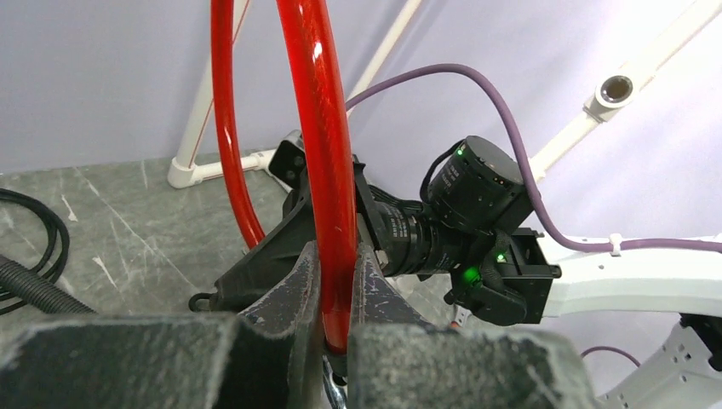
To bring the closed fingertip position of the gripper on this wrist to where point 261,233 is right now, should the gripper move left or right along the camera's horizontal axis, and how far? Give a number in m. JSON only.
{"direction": "left", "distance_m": 0.053}

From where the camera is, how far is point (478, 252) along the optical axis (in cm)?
29.3

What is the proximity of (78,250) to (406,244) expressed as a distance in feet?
1.346

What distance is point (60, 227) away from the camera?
43.8 centimetres

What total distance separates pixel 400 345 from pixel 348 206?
80 millimetres

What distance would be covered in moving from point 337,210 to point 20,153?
21.63 inches

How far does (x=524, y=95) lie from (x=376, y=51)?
331 mm

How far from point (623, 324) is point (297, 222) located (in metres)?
0.765

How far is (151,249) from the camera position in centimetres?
48.8

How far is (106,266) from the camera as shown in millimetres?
442

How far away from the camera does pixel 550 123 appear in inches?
27.92

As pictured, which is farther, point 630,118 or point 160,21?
point 630,118

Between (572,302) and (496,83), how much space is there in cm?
56.4

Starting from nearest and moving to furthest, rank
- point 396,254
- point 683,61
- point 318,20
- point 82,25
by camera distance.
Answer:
point 318,20
point 396,254
point 82,25
point 683,61

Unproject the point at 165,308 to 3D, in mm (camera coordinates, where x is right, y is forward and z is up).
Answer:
(-236, 443, -123)

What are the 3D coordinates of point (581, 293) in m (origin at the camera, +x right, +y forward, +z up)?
(0.182, 0.300, -0.071)

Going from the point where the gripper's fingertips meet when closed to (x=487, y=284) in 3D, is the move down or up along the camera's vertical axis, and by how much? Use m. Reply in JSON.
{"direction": "down", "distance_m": 0.042}

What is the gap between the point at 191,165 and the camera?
0.566 meters

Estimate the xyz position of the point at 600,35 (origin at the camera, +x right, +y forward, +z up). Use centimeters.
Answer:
(42.1, 63.6, 30.0)

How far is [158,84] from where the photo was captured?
0.520 metres

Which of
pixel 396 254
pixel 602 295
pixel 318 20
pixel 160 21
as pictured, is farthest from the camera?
pixel 160 21

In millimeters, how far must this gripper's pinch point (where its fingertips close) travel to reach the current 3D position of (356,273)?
42

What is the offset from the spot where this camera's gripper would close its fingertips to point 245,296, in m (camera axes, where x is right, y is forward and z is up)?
(-0.053, 0.040, -0.029)

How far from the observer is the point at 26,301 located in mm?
364

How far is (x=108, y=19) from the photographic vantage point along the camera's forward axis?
0.421 m

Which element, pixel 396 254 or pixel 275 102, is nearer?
pixel 396 254

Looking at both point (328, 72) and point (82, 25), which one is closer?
point (328, 72)
